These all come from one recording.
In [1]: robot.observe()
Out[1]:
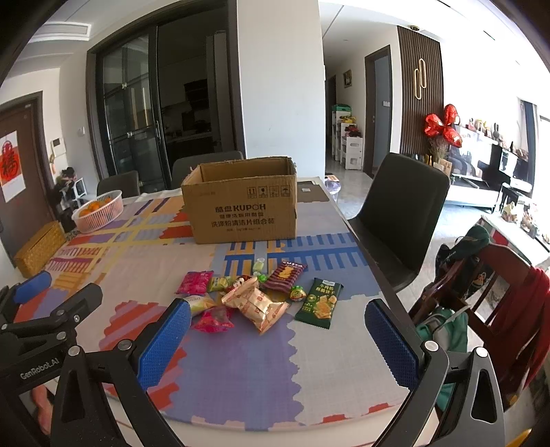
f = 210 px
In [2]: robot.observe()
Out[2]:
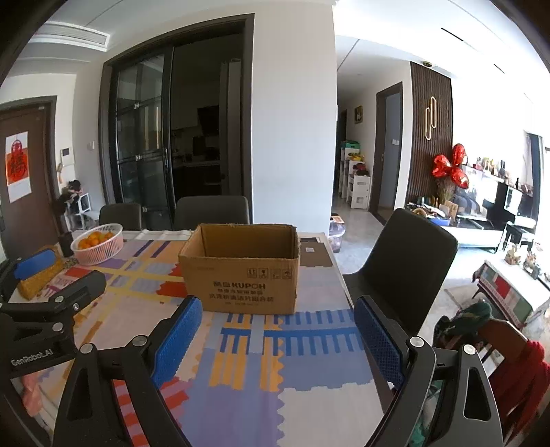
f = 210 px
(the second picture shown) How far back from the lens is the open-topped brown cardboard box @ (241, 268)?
Roughly 37.5 cm from the viewpoint.

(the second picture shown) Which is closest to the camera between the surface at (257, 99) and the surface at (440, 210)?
The surface at (257, 99) is closest.

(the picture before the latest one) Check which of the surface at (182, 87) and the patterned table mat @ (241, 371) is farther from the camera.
The surface at (182, 87) is more distant.

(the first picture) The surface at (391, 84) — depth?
It's roughly 187.4 cm from the lens.

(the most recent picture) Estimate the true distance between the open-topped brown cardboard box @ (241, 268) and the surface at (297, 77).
Roughly 141.7 cm.

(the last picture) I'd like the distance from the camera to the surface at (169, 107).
I'd say 135.6 cm.

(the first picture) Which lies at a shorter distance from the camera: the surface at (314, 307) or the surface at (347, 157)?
Should be the surface at (314, 307).

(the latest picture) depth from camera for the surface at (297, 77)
116.2 cm or so.

